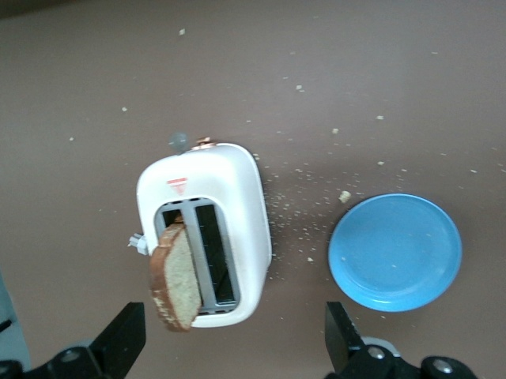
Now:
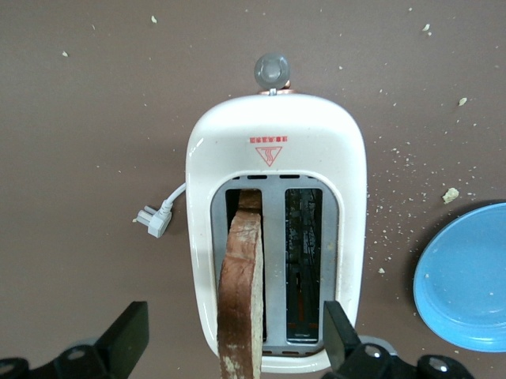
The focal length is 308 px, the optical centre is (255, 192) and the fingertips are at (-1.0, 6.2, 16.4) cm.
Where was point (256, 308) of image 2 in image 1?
[177, 276]
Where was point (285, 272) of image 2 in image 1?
[207, 258]
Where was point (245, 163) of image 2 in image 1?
[168, 195]
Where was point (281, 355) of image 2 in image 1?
[214, 313]
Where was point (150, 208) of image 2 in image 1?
[138, 234]
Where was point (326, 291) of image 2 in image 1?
[231, 267]
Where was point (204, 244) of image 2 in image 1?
[153, 245]
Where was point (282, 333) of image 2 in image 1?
[213, 299]
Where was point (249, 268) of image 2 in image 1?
[165, 250]
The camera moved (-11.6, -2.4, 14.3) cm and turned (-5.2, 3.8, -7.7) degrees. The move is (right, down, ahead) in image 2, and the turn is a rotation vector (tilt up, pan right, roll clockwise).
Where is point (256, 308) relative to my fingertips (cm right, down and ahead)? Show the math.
Match in image 1: (177, 276)
Lens distortion: small
Corrected for the turn = (177, 276) rotated by (5.2, -3.8, 7.7) degrees = (148, 236)
Disparity in x = 148 - 256 = -108 px
Pixels from centre = 148 - 255 = -107 px
Depth = (focal length * move right - pixels from centre * move ahead) / disparity = (308 * (-11.6) - (-107) * 14.3) / (-108) = (-3572.8 - (-1530.1)) / (-108) = -2042.7 / (-108) = 18.9 cm
Right of the camera = (x - centre x) * depth / focal length = (256 - 255) * 18.9 / 308 = 0.1 cm
Down from the camera = (y - centre y) * depth / focal length = (308 - 192) * 18.9 / 308 = 7.1 cm
From the fingertips = (right, down, depth) - fingertips = (0.1, 7.1, 18.9) - (-1.0, 6.2, 16.4) = (1.1, 0.9, 2.5) cm
Is that point where the fingertips would close? no
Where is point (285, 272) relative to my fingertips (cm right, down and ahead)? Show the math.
Match in image 1: (207, 258)
Lens distortion: small
Corrected for the turn = (207, 258) rotated by (5.2, -3.8, 7.7) degrees = (180, 222)
Disparity in x = 180 - 285 = -105 px
Pixels from centre = 180 - 255 = -75 px
Depth = (focal length * move right - pixels from centre * move ahead) / disparity = (308 * (-11.6) - (-75) * 14.3) / (-105) = (-3572.8 - (-1072.5)) / (-105) = -2500.3 / (-105) = 23.8 cm
Right of the camera = (x - centre x) * depth / focal length = (285 - 255) * 23.8 / 308 = 2.3 cm
Down from the camera = (y - centre y) * depth / focal length = (272 - 192) * 23.8 / 308 = 6.2 cm
From the fingertips = (right, down, depth) - fingertips = (2.3, 6.2, 23.8) - (-1.0, 6.2, 16.4) = (3.3, 0.0, 7.4) cm
Is that point where the fingertips would close? no
